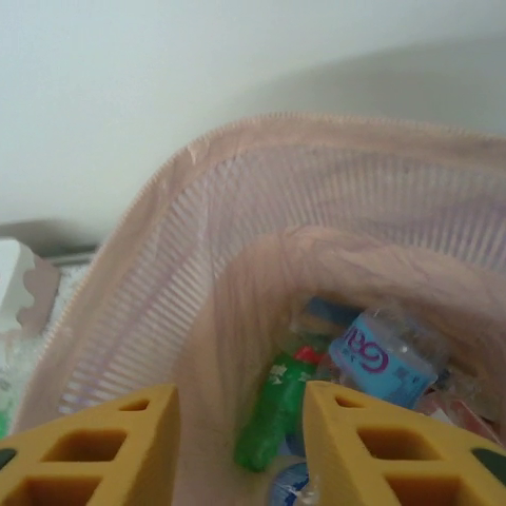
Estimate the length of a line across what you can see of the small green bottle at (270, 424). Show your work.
Physical size ≈ 13.0 cm
Opposite edges: (250, 470), (306, 345)
Size in the image = √((306 - 250)² + (470 - 345)²) = 137 px
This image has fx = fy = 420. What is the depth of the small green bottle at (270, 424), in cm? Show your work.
Depth = focal length × physical size / size in the image = 420 × 13.0 / 137 = 39.9 cm
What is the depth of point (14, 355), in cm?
59.7
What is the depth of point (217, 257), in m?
0.294
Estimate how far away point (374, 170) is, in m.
0.224
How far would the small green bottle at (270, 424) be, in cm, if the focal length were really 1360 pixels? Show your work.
Depth = focal length × physical size / size in the image = 1360 × 13.0 / 137 = 129.1 cm
